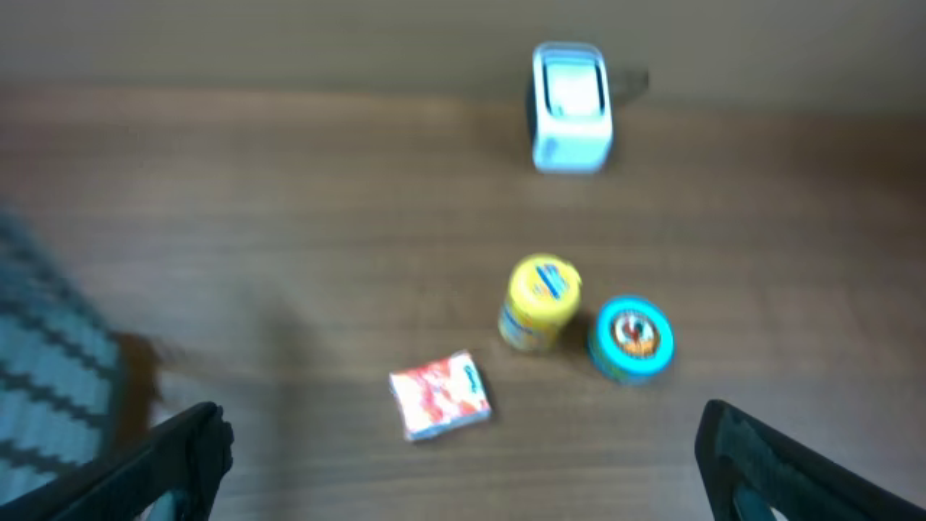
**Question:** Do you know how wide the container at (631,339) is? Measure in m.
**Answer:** roughly 0.073 m

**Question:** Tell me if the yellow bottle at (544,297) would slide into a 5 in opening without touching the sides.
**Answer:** yes

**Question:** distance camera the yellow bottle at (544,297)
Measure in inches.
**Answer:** The camera is 14.7 in from the yellow bottle at (544,297).

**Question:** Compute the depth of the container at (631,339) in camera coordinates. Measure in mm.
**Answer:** Close to 428 mm.

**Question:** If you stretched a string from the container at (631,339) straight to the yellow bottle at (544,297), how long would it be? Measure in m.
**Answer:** approx 0.112 m

